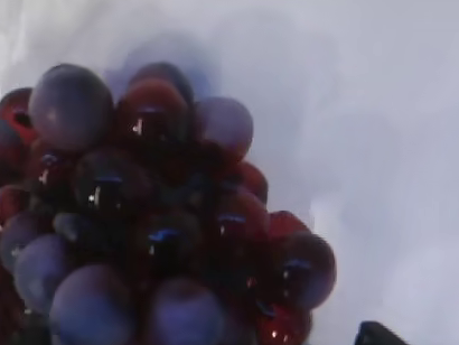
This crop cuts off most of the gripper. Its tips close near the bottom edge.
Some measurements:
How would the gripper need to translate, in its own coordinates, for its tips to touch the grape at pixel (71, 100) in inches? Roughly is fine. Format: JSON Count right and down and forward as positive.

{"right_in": -1, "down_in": -2, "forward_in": 1}

